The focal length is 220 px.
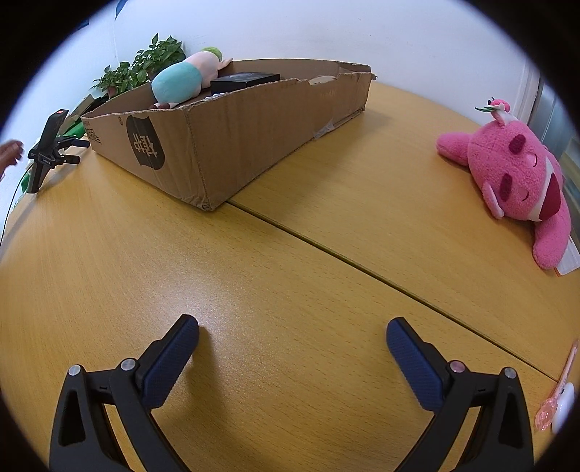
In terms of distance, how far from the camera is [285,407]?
9.3cm

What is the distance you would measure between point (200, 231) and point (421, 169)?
243 mm

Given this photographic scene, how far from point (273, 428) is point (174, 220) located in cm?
16.6

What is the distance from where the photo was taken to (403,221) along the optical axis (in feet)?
0.549

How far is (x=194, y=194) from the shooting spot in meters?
0.157

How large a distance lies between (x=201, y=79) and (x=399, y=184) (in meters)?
0.445

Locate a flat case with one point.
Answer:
(245, 81)

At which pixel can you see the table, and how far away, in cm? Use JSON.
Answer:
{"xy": [254, 254], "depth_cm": 14.7}

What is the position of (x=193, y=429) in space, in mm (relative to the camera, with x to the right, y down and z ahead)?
(-52, 95, 82)

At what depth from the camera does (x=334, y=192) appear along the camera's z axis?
0.185 m

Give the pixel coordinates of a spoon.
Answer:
[556,396]

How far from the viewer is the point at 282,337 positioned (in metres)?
0.115

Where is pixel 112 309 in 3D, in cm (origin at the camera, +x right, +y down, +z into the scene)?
(-13.0, 4.2, 11.9)

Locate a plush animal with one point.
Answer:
[522,185]

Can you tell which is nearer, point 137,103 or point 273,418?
point 273,418

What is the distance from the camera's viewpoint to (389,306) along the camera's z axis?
0.125 meters

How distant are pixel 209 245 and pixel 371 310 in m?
0.116

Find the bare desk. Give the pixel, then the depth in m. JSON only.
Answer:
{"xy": [276, 254], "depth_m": 0.147}

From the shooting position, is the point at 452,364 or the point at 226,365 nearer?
the point at 452,364

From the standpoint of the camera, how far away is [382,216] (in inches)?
6.67

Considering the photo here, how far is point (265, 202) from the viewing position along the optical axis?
177 millimetres

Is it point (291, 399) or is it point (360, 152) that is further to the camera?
point (360, 152)

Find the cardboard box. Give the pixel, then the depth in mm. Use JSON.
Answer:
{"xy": [232, 134], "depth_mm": 138}
